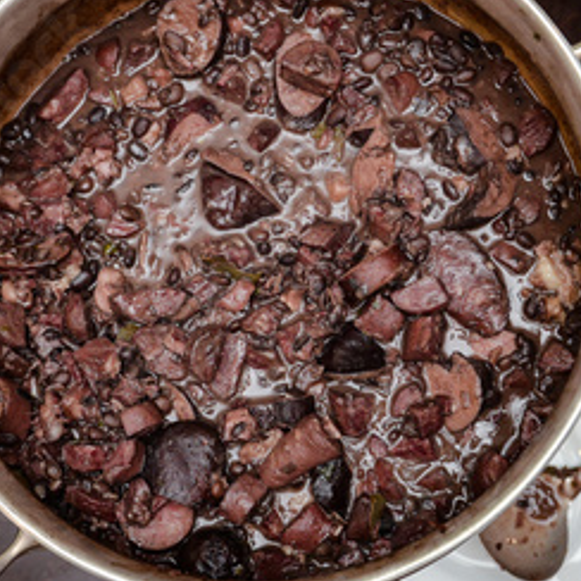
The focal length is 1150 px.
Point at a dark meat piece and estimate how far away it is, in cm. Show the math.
Pixel: (470, 282)
Endpoints: (439, 232), (498, 329)
Size in pixels = √((498 − 439)² + (329 − 232)²) = 114 px
True size ≈ 6.5 cm
Distance from the camera = focal length × true size / size in pixels = 1150 × 6.5 / 114 = 65.6 cm
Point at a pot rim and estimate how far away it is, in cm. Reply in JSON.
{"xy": [15, 489], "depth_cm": 63.8}
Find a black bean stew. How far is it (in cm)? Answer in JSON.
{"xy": [272, 275], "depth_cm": 66.7}
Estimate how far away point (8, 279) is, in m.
0.677
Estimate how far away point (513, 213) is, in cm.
66.7
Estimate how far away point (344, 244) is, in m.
0.664
